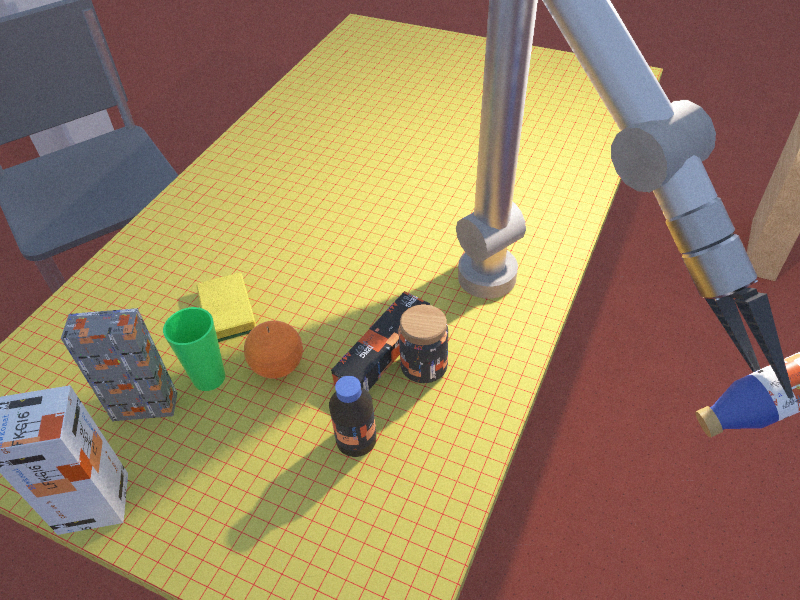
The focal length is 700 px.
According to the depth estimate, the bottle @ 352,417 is 84 centimeters from the camera.
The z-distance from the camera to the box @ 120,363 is 86 centimeters.
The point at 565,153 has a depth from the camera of 132 centimeters.
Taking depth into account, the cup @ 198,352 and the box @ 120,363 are 10 centimeters apart.
